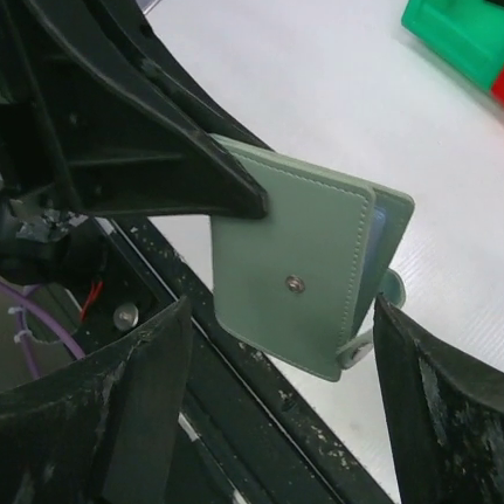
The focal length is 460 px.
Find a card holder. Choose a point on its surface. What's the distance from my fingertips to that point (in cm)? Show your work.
Where the fingertips would meet: at (281, 312), depth: about 14.9 cm
Card holder: at (301, 273), depth: about 18.9 cm
Ahead = object depth - fingertip depth = 18.9 - 14.9 = 4.0 cm
Right of the fingertips: about 0.6 cm
Down from the fingertips: about -1.1 cm
Straight-line distance = sqrt(ahead^2 + right^2 + down^2) = sqrt(4.0^2 + 0.6^2 + (-1.1)^2) = 4.2 cm
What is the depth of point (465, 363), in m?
0.09
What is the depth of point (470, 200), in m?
0.41
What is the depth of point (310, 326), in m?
0.20
